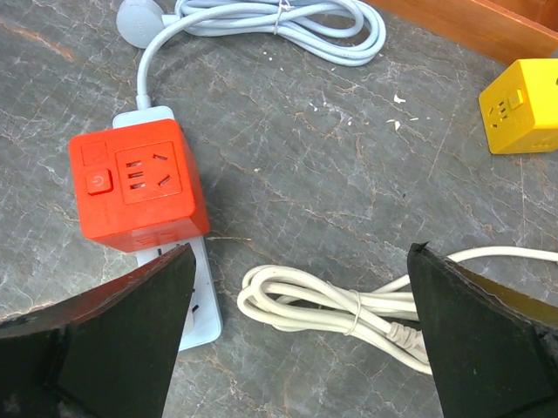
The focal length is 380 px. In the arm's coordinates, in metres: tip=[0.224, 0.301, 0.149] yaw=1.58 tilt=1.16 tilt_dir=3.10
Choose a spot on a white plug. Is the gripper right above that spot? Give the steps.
White plug: pixel (144, 21)
Going straight down, the gripper lands at: (284, 275)
Error right in the image ≈ -0.112 m
Error up in the image ≈ 0.198 m
Image right, in the arm's axes = (cos(yaw), sin(yaw)) = (cos(1.58), sin(1.58)) = (-0.009, 1.000)
Image up, in the arm's axes = (-sin(yaw), cos(yaw)) = (-1.000, -0.009)
Move = error right * image right + error up * image up = -0.112 * (-0.009, 1.000) + 0.198 * (-1.000, -0.009) = (-0.197, -0.114) m
New position = tip + move = (0.224, 0.301) + (-0.197, -0.114) = (0.027, 0.187) m
Length of the move = sqrt((-0.197)^2 + (-0.114)^2) = 0.228 m
Lined up (within 0.02 m)? 0.228 >= 0.02, so no
